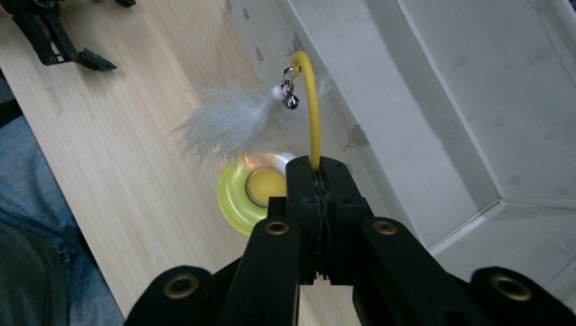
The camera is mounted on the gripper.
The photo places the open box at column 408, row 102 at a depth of 18.0 in.
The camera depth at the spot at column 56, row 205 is 15.5 in.
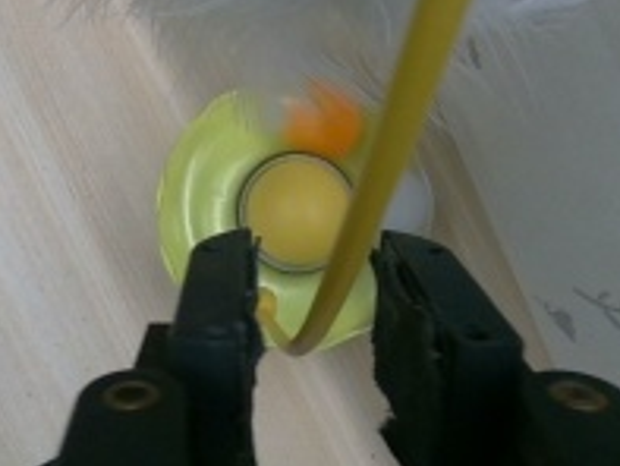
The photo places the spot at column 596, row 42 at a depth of 6.5 in.
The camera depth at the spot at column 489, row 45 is 8.2 in.
